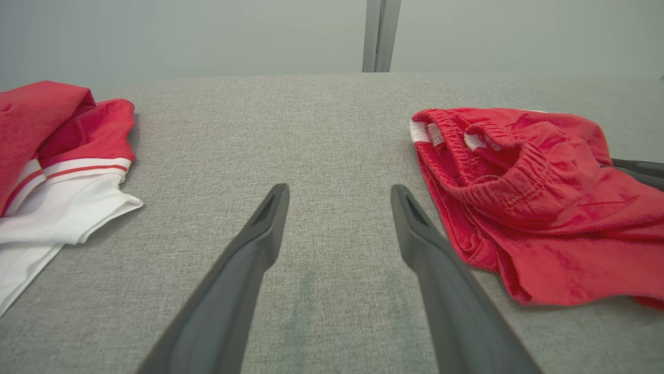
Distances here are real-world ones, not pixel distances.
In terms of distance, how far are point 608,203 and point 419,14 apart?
1.917 feet

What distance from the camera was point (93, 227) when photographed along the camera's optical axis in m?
0.149

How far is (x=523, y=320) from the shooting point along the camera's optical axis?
0.129 metres

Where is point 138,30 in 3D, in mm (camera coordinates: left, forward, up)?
(416, 519, 319)

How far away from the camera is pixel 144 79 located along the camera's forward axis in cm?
58.5

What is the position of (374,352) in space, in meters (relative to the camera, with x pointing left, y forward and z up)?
(-0.020, 0.120, -0.083)

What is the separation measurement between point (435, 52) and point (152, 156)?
66.1 cm

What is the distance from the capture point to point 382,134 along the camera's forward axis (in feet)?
0.771

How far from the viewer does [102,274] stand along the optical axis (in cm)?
14.1

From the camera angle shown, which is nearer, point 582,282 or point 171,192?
point 582,282

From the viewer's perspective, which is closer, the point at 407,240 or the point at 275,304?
the point at 407,240

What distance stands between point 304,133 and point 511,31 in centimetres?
68.5

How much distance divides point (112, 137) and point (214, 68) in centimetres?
46.9

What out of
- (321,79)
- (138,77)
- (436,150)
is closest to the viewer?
(436,150)

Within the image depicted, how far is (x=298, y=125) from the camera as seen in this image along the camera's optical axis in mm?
245

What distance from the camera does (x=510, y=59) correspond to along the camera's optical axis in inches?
25.93

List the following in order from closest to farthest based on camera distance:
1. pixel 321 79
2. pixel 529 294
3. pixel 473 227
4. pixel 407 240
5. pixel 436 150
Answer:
pixel 407 240 → pixel 529 294 → pixel 473 227 → pixel 436 150 → pixel 321 79

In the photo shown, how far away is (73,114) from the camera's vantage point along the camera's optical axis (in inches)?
7.93

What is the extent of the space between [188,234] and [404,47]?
2.110ft

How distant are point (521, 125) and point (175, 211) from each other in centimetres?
25.2

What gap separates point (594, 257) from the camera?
132 millimetres

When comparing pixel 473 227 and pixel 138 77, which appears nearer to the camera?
pixel 473 227

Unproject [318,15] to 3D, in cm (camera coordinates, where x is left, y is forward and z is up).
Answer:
(3.1, 54.9, 36.0)
